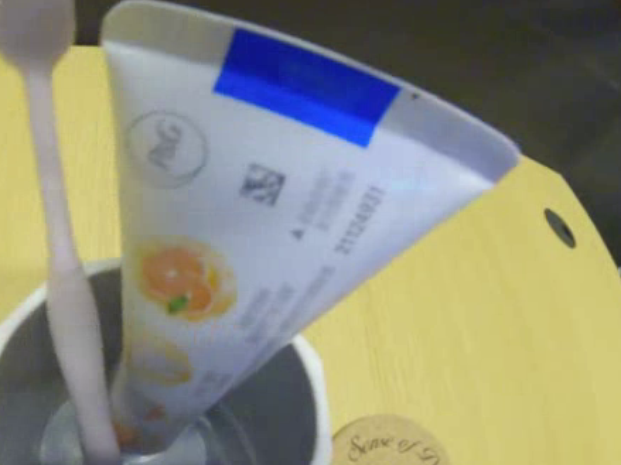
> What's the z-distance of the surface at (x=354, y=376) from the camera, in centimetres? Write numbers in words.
Twenty-three centimetres
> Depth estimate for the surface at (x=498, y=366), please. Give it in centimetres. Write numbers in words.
Twenty-nine centimetres
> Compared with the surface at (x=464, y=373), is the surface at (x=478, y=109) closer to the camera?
No
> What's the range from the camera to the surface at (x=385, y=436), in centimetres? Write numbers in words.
Twenty-one centimetres
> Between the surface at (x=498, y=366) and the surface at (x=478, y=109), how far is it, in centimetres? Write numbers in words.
Thirty-seven centimetres
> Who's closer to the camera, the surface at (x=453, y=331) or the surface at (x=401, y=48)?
The surface at (x=453, y=331)
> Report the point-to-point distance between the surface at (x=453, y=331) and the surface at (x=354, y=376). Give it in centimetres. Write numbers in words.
Nine centimetres
